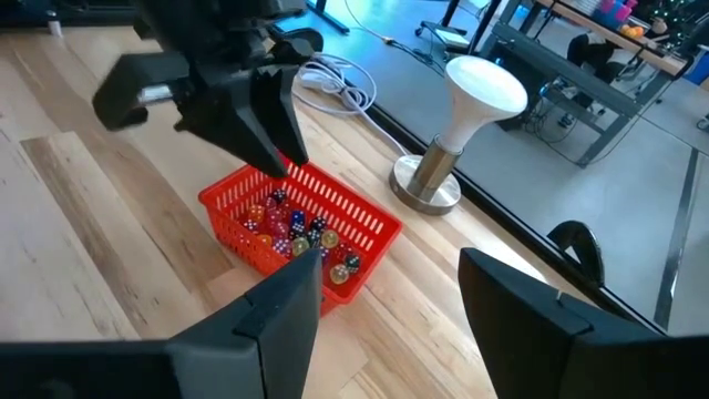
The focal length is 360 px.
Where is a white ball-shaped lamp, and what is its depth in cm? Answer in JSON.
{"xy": [489, 92], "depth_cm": 37.4}
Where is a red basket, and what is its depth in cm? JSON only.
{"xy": [368, 227], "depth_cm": 36.2}
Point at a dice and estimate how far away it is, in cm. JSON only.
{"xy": [257, 211], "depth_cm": 35.4}
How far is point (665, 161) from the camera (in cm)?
330.8
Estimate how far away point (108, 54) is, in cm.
47.5
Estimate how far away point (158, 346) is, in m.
0.04
